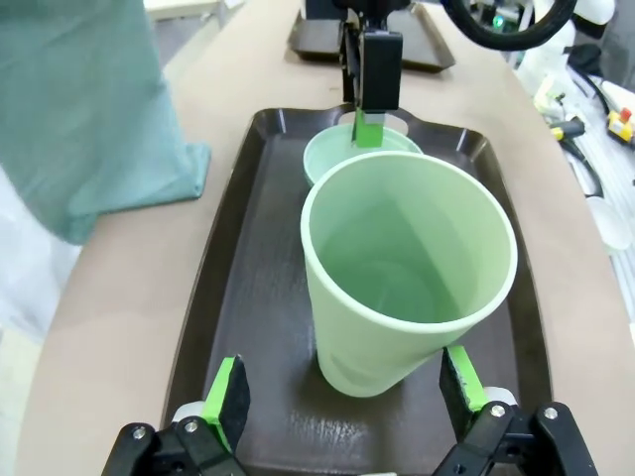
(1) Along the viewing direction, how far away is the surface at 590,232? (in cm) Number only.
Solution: 35.7
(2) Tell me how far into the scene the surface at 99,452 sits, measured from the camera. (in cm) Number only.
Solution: 20.9
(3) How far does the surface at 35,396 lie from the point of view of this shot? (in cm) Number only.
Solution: 22.5
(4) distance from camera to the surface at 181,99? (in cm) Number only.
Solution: 47.2
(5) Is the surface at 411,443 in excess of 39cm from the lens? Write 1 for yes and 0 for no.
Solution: 0
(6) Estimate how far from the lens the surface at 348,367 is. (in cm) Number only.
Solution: 17.5
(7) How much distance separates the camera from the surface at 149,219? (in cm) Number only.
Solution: 34.2
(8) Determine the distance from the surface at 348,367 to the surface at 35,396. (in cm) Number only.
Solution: 27.6
